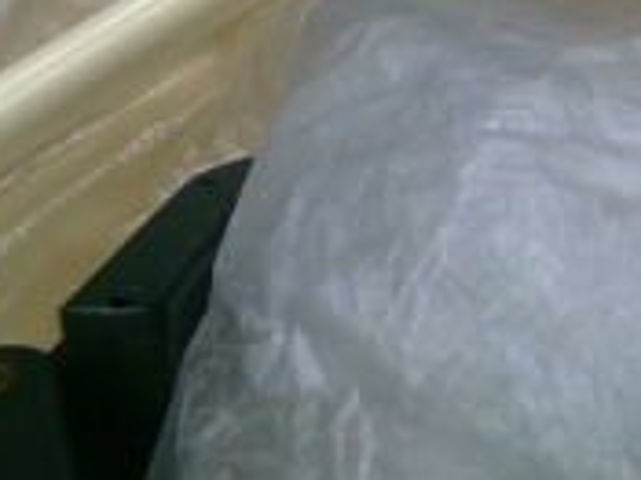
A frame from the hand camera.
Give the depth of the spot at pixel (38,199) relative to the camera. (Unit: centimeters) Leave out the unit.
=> 13.6
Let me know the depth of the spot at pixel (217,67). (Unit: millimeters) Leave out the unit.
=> 123
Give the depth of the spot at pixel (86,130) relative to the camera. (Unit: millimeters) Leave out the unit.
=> 133
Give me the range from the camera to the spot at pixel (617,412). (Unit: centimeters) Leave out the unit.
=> 6.1
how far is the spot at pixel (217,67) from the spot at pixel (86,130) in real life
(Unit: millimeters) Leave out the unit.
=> 25
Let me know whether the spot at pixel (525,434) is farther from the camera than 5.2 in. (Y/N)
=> N
